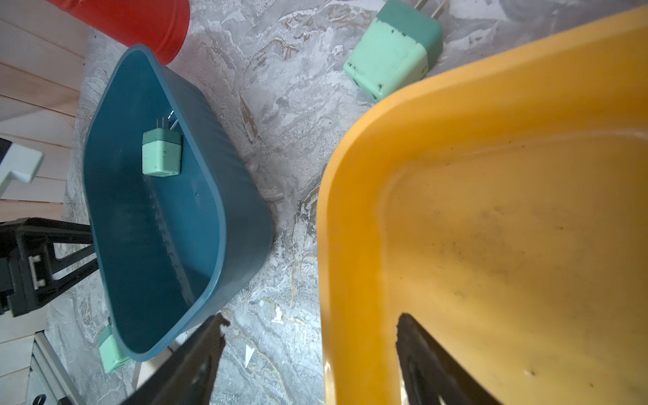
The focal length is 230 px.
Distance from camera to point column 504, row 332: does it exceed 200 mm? No.
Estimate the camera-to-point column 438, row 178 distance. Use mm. 139 mm.
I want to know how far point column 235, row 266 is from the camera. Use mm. 159 mm.
